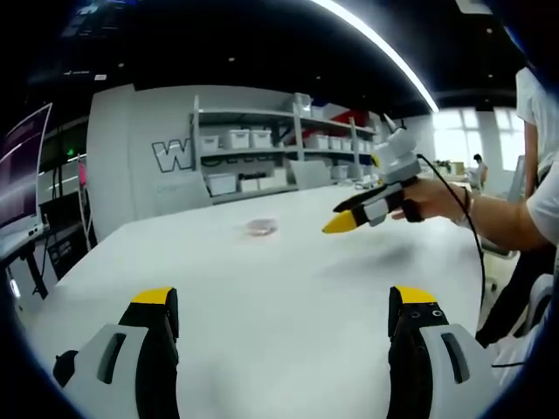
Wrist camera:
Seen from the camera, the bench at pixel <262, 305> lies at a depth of 17 centimetres.
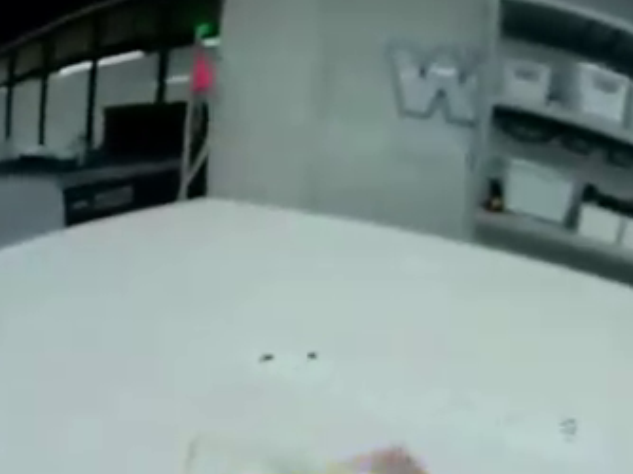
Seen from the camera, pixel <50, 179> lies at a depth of 126 centimetres.
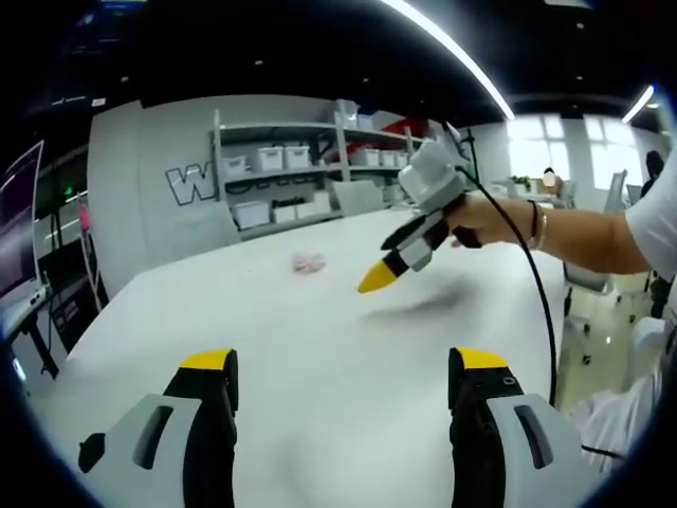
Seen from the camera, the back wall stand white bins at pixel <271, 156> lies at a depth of 162 centimetres.
